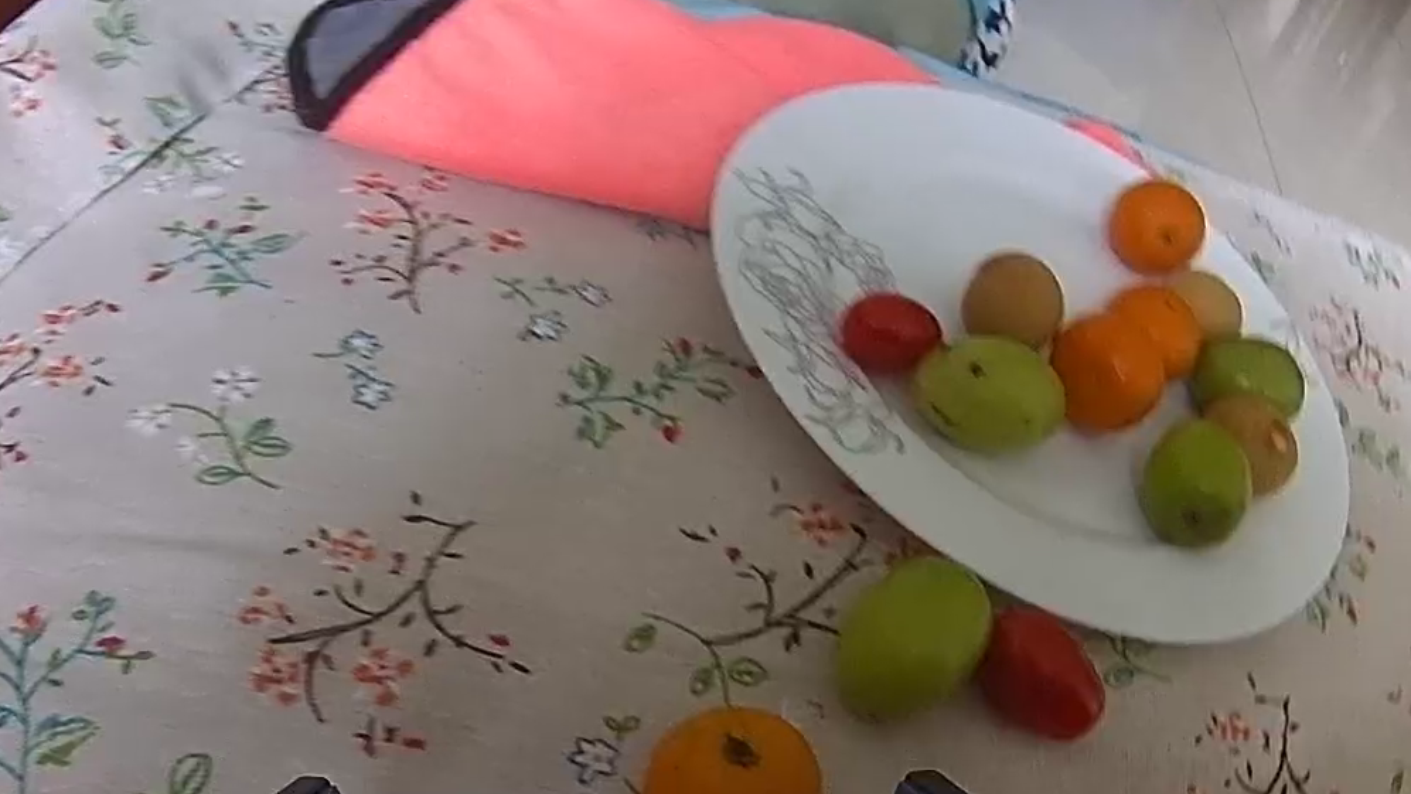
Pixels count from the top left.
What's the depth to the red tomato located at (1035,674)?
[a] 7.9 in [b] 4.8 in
[a] 7.9 in
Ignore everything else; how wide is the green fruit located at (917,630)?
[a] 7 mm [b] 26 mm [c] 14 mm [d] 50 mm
[b] 26 mm
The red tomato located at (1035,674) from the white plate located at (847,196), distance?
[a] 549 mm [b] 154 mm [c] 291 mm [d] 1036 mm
[b] 154 mm
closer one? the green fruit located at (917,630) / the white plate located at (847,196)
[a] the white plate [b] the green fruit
[b] the green fruit
